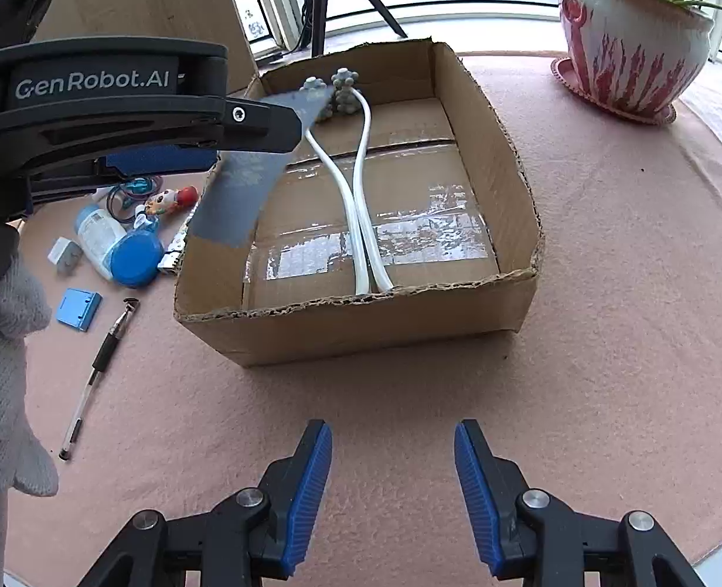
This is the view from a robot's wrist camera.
What's the range from the camera to point 514,260? Report lengths in millimeters.
=> About 168 millimeters
I'd like the distance from the camera to point 524,401. Report lengths in millimeters.
=> About 160 millimeters
Figure out whether point 434,271 or point 567,73 is nearer the camera.
=> Point 434,271
Does the camera see point 577,443 at a greater distance than point 186,472? Write 1 for yes and 0 for no.
=> 0
Tell me how far into the scene point 179,189 sits, measured from the camera. Report lengths in millimeters.
=> About 321 millimeters
